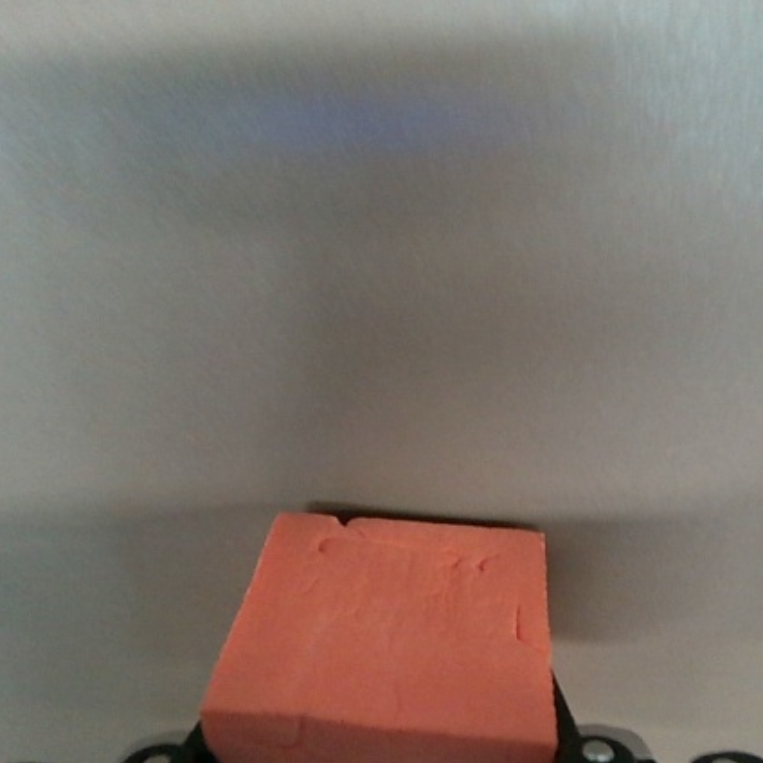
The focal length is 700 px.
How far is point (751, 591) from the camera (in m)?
0.157
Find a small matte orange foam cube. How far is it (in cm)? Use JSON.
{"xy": [378, 700], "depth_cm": 11.8}
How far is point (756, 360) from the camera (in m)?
0.135
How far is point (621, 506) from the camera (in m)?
0.152
